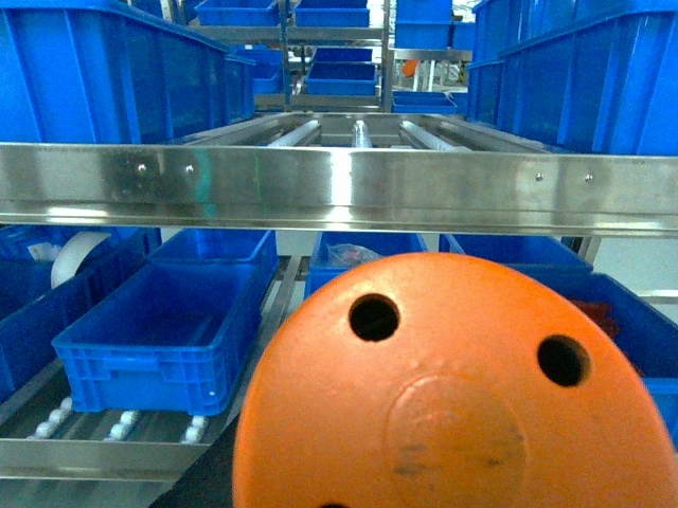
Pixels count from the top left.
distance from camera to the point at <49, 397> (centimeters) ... 91
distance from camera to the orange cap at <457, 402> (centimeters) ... 7
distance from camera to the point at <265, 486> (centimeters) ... 7
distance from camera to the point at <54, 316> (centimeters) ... 103
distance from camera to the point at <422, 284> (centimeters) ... 8
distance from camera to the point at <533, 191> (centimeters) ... 50
